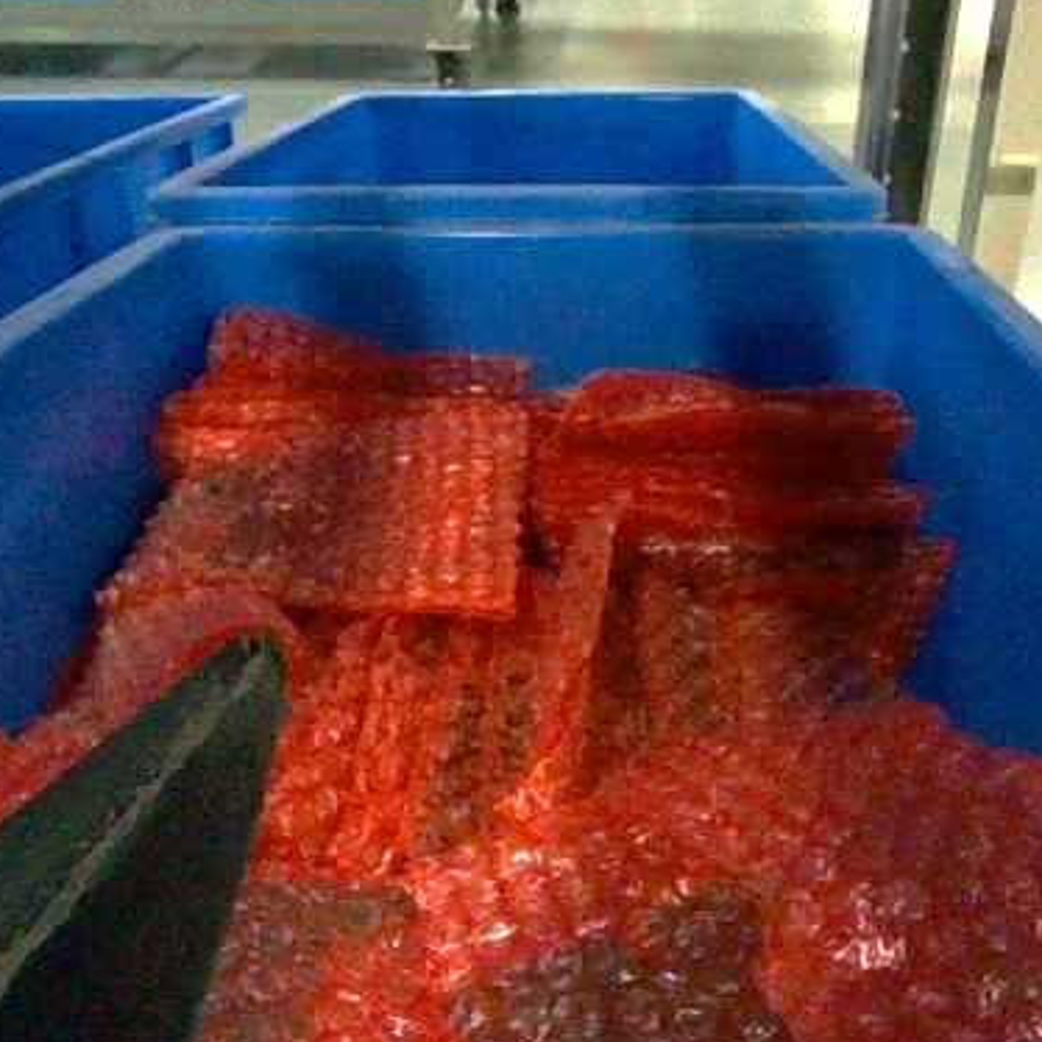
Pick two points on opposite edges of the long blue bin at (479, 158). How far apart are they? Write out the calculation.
Actual size ≈ 34.7 cm
Edges: (218, 158), (842, 158)
Apparent size = 842 - 218 = 624 px
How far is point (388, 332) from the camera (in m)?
0.507
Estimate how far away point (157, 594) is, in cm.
36.0
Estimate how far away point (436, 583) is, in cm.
35.2
